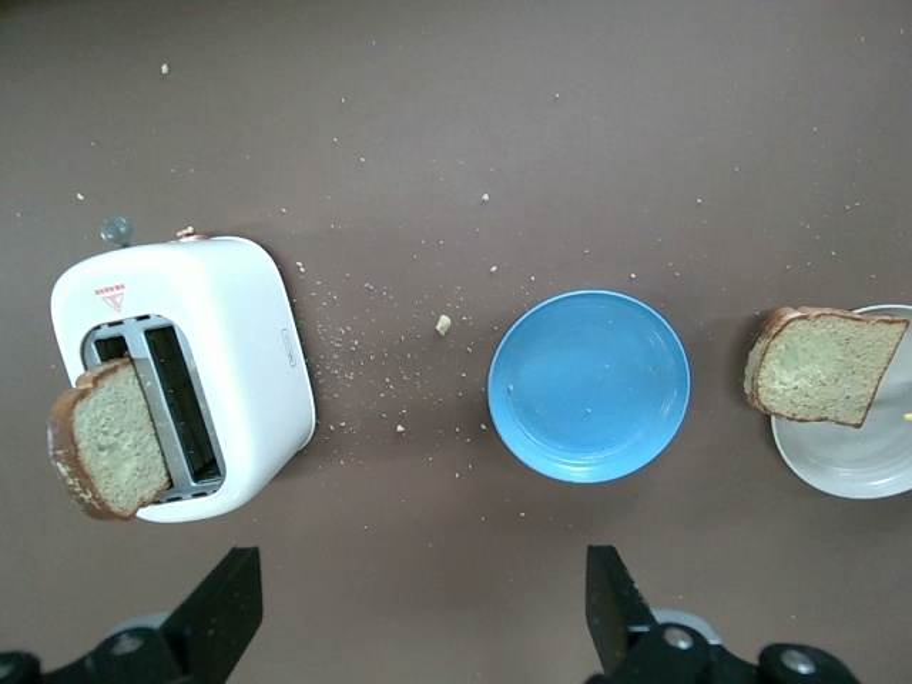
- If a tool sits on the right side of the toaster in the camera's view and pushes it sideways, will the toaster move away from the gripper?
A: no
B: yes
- B
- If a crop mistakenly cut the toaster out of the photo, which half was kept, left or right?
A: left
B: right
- B
